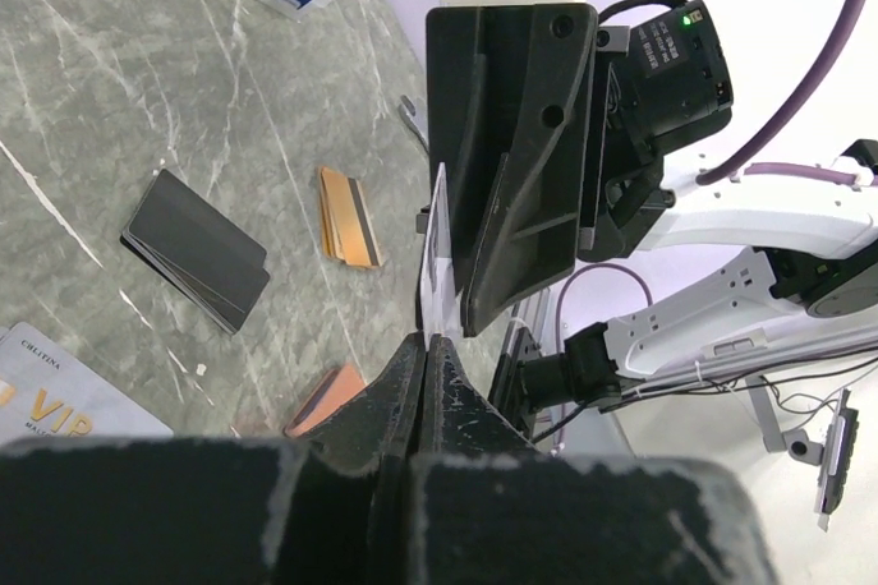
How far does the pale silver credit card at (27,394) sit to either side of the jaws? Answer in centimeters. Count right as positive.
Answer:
-17.1
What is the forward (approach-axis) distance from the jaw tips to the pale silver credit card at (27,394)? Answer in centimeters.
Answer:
2.4
